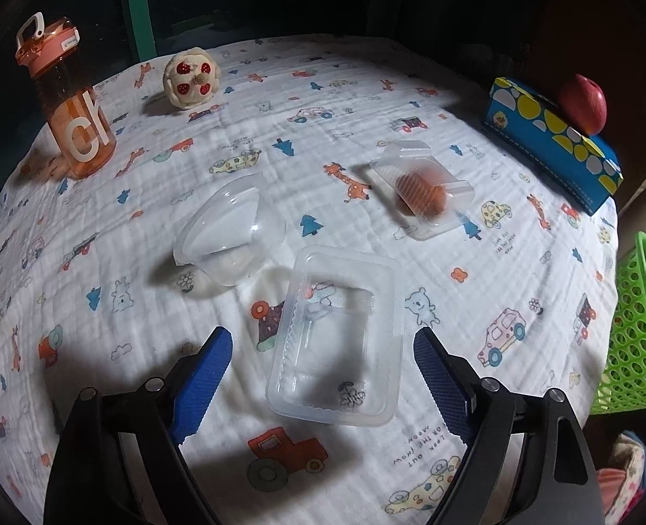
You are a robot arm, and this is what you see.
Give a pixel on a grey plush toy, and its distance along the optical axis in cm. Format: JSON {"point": null, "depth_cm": null}
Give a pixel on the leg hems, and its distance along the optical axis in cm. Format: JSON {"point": null, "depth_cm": null}
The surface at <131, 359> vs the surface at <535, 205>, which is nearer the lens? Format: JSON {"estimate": "surface at <131, 359>"}
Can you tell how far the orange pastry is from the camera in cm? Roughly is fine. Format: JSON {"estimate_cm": 18}
